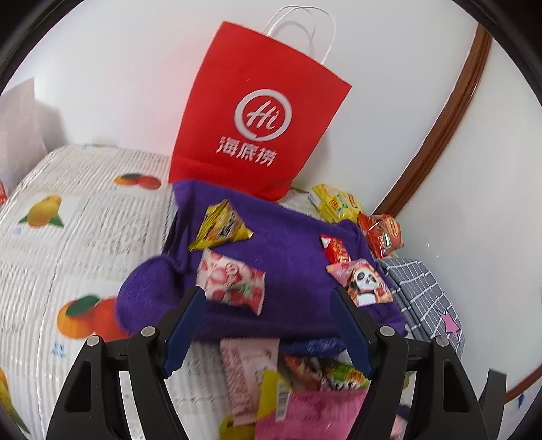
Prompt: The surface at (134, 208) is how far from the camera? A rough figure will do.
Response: About 24 centimetres from the camera.

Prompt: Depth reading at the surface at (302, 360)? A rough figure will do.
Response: It's roughly 16 centimetres from the lens.

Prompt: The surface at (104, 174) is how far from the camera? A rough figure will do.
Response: About 25 centimetres from the camera.

